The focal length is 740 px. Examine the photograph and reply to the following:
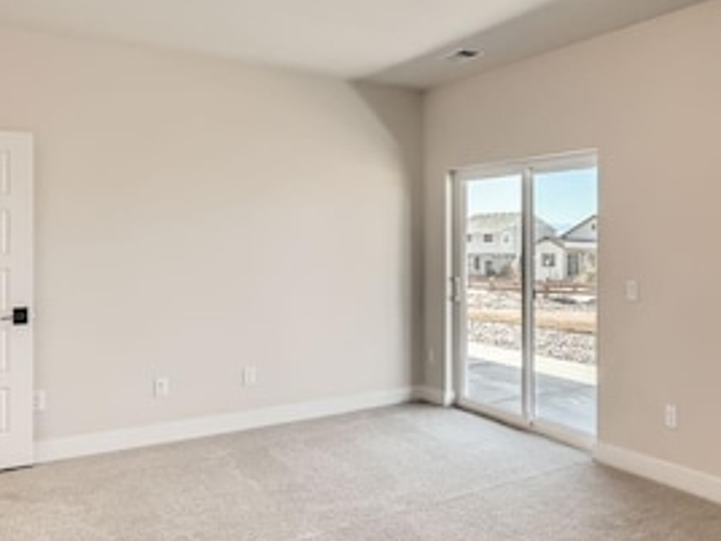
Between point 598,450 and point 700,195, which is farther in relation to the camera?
point 598,450

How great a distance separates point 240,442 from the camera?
17.7 feet

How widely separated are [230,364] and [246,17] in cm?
249

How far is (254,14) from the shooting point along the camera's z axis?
4.44m

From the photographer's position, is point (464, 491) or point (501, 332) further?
point (501, 332)

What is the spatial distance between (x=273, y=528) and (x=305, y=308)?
2380 mm

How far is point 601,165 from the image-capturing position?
444cm

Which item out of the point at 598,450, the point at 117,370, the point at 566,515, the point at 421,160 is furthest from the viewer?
the point at 421,160

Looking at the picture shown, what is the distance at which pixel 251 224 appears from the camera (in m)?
5.75

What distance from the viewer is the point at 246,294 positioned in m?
5.77

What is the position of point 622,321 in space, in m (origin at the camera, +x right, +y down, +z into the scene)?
(1.62, 0.32, 4.31)

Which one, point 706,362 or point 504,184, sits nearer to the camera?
point 706,362

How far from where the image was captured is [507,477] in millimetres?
4277

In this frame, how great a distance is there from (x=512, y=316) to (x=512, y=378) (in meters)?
0.49

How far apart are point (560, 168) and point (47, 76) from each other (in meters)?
3.35

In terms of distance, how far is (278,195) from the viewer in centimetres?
583

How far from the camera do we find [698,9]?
145 inches

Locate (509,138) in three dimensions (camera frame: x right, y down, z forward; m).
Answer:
(1.12, -0.97, 5.31)

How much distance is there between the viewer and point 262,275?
5816 mm

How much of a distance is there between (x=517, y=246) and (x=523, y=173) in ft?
1.82

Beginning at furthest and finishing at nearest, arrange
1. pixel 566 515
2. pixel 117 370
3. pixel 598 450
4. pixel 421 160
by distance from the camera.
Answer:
pixel 421 160, pixel 117 370, pixel 598 450, pixel 566 515

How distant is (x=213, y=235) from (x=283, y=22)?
172cm

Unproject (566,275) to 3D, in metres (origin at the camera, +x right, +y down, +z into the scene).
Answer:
(1.48, 0.04, 5.05)
